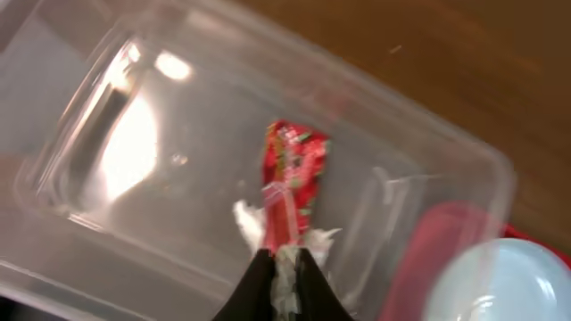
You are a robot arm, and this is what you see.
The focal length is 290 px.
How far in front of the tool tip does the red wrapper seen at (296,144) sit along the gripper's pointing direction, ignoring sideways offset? 6.5 in in the pointing direction.
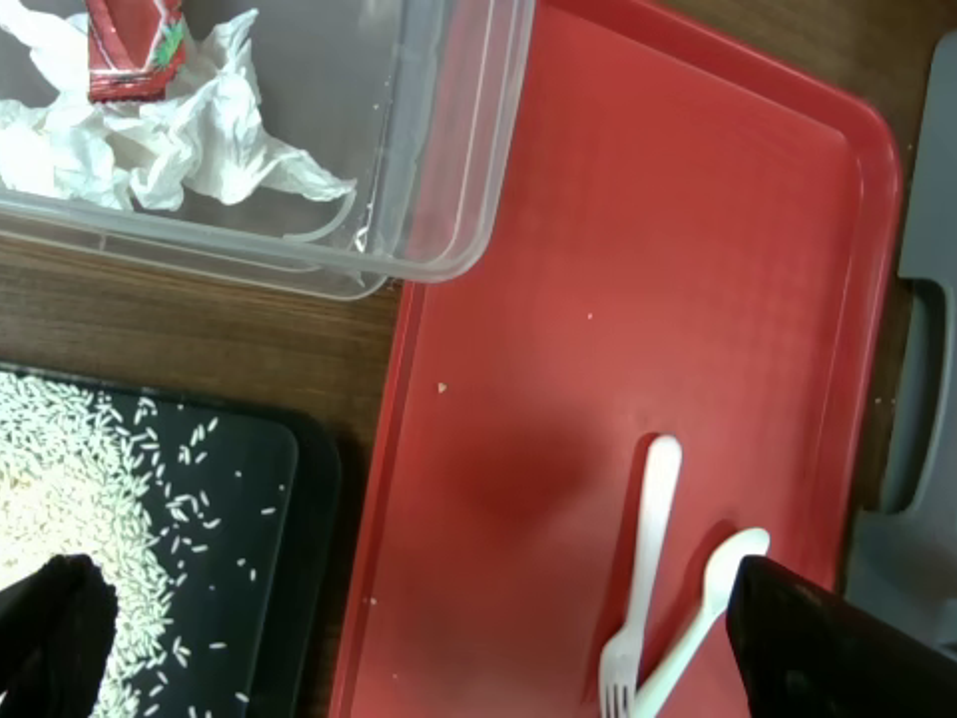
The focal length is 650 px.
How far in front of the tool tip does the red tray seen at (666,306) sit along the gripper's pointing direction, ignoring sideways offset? 10.0 in in the pointing direction.
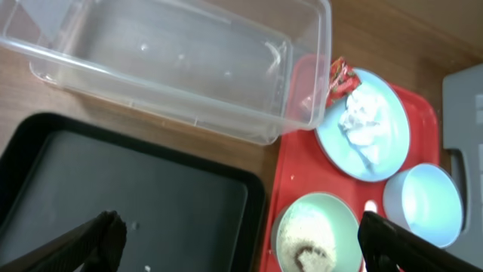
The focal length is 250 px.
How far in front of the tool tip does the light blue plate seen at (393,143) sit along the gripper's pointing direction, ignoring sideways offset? 11.5 in in the pointing direction.
